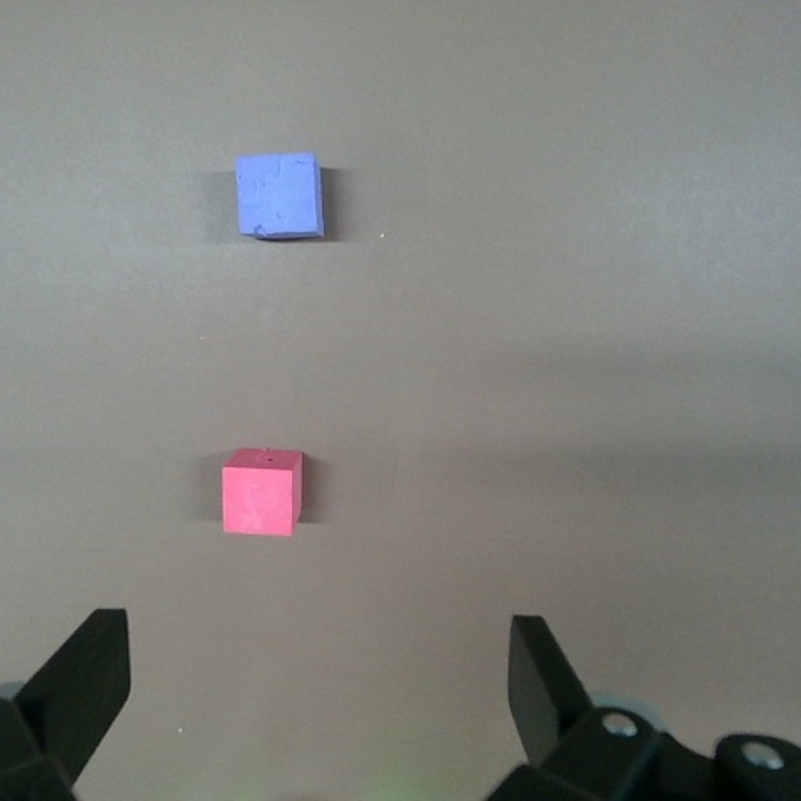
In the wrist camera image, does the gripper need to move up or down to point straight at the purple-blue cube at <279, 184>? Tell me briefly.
Up.
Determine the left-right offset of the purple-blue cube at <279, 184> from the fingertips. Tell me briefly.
5.3 centimetres left.
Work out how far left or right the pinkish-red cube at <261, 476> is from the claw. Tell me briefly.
I'd say 7.4 centimetres left.
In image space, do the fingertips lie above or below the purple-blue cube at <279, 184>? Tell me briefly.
The fingertips appear below the purple-blue cube at <279, 184> in the image.
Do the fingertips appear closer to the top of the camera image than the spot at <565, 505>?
No.
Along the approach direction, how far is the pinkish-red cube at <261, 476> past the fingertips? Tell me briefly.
Roughly 38.0 centimetres ahead of the tips.
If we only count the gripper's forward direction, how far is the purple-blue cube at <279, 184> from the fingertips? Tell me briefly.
Approximately 35.3 centimetres.
